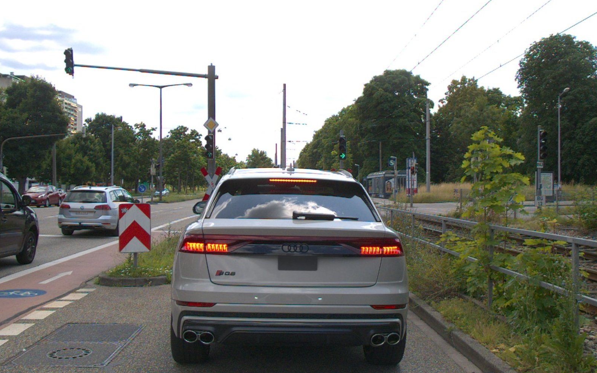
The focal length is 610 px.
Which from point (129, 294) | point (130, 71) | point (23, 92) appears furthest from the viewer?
point (23, 92)

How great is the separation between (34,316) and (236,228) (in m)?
3.69

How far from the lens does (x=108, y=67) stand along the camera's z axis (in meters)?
22.0

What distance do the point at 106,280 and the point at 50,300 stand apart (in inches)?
56.0

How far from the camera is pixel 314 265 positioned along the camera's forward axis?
15.0 ft

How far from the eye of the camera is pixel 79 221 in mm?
17503

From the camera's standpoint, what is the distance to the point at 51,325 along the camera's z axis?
650cm

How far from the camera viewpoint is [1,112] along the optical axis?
5694cm

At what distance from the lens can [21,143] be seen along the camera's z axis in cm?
5781

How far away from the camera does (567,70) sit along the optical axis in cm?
6855

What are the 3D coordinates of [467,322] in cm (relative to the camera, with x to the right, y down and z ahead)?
(175, 134, 628)

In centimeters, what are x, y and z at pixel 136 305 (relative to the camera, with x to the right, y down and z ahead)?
(-206, 144, 774)

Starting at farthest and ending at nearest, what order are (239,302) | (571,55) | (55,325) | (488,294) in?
(571,55)
(488,294)
(55,325)
(239,302)

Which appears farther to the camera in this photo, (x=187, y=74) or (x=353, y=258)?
(x=187, y=74)

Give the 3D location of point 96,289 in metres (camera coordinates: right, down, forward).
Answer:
(-3.02, 1.46, 9.07)

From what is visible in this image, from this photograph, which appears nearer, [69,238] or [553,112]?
[69,238]

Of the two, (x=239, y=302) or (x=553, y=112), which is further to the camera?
(x=553, y=112)

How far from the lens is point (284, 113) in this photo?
57526mm

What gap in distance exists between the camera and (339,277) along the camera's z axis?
4517mm

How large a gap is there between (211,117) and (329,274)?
1814 cm

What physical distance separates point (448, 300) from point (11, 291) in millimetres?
6077

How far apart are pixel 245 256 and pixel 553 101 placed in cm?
7187

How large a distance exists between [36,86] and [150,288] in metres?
55.9
